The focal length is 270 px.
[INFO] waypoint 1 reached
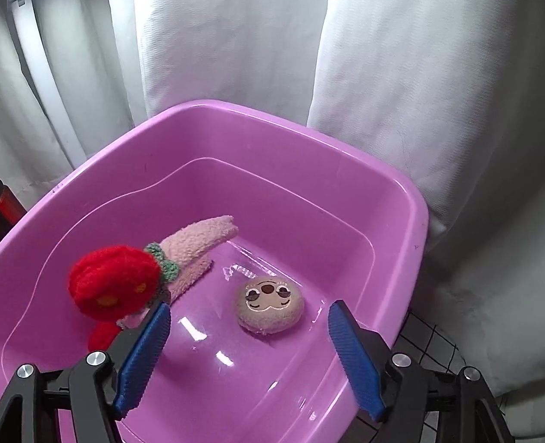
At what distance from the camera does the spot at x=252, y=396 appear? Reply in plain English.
The spot at x=252, y=396 sits 23.8 cm from the camera.
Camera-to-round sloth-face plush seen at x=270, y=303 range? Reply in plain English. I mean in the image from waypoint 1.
The distance from the camera to the round sloth-face plush seen at x=270, y=303 comes out to 27.2 cm.
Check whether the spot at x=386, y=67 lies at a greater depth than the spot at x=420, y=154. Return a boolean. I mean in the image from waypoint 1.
false
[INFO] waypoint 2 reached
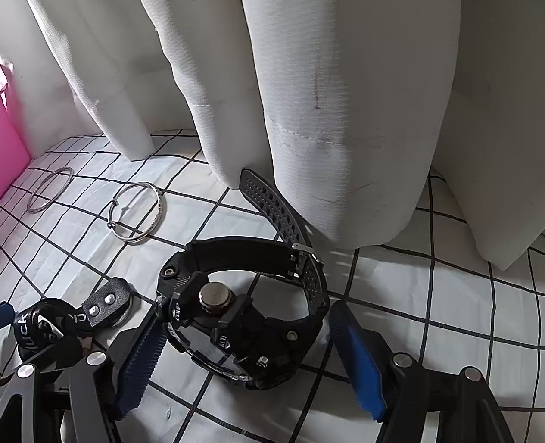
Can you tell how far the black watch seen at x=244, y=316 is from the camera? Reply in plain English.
The distance from the camera to the black watch seen at x=244, y=316 comes out to 8.8 cm.
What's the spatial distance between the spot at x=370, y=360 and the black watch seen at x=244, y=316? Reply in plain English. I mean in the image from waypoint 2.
In the real scene, the spot at x=370, y=360 and the black watch seen at x=244, y=316 are separated by 4.6 cm, point to point.
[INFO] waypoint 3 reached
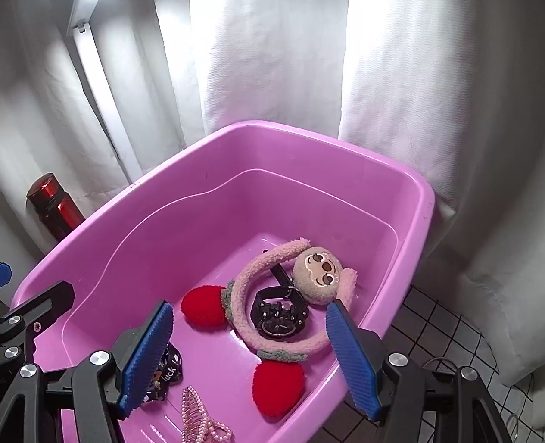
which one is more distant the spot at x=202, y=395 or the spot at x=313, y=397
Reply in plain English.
Comparing the spot at x=202, y=395 with the spot at x=313, y=397, the object at greater depth is the spot at x=202, y=395.
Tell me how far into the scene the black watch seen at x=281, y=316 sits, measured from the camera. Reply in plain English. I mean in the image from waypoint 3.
From the lens, the black watch seen at x=281, y=316 is about 28.3 cm away.
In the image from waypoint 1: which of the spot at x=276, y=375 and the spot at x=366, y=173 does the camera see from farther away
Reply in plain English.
Of the pair the spot at x=276, y=375 and the spot at x=366, y=173, the one farther out is the spot at x=276, y=375.
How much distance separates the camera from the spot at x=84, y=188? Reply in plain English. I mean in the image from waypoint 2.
The picture puts the spot at x=84, y=188 at a depth of 20.7 cm.
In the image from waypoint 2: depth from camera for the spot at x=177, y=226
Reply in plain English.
The spot at x=177, y=226 is at a depth of 16.5 cm.
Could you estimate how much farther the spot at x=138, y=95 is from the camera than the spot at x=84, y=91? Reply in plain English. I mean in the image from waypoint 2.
The depth of the spot at x=138, y=95 exceeds that of the spot at x=84, y=91 by 6.6 cm.
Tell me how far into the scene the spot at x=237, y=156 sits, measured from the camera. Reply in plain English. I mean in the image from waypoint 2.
Along the camera's viewing axis, the spot at x=237, y=156 is 15.4 cm out.
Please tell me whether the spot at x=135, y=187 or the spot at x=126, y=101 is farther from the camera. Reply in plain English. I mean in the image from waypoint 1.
Comparing how far the spot at x=135, y=187 and the spot at x=126, y=101 are from the camera, the farther is the spot at x=126, y=101.
